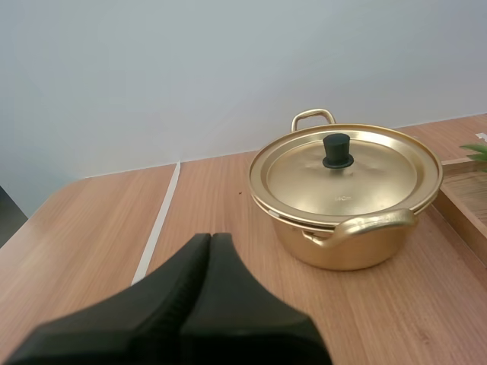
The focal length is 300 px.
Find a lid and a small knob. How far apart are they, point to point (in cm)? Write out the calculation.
Lid: pixel (365, 179), depth ≈ 25.2 cm
Small knob: pixel (336, 150), depth ≈ 26.0 cm
Difference in the image plane ≈ 3.4 cm
Depth difference = 26.0 - 25.2 = 0.8 cm
Total distance = √(difference in the image plane² + depth difference²) = √(3.4² + 0.8²) = 3.5 cm
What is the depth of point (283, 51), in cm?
40.8
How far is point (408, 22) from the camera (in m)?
0.390
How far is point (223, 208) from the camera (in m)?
0.377
